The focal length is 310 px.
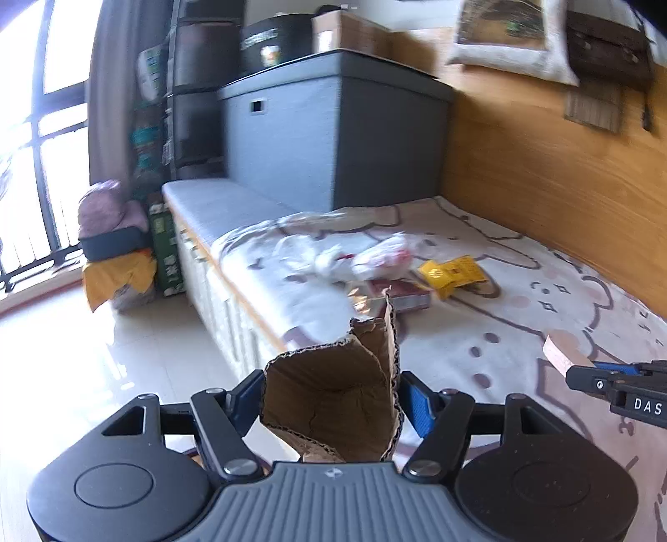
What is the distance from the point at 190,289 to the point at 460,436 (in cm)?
127.8

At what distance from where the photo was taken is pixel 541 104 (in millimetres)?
465

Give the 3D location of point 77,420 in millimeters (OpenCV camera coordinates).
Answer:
(-847, 384, 714)

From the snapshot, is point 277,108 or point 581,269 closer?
point 581,269

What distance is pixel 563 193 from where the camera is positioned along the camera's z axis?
20.09 inches

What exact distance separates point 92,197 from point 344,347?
1.322 m

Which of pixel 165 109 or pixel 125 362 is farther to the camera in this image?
pixel 165 109

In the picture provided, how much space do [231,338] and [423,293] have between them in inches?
22.08

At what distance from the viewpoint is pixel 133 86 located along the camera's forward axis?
3.358ft

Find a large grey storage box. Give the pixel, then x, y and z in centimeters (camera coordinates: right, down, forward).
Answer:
(333, 133), at (0.1, -32.0, 52.1)

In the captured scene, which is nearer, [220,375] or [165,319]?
[220,375]

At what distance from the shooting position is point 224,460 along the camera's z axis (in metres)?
0.063

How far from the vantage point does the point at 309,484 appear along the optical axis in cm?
5.6

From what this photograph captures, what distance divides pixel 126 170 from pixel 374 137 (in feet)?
4.398

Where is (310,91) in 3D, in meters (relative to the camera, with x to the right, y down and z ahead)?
(-0.047, -0.434, 0.525)

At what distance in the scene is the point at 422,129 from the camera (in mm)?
626

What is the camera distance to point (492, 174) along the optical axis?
638 mm

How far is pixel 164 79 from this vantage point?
1018mm
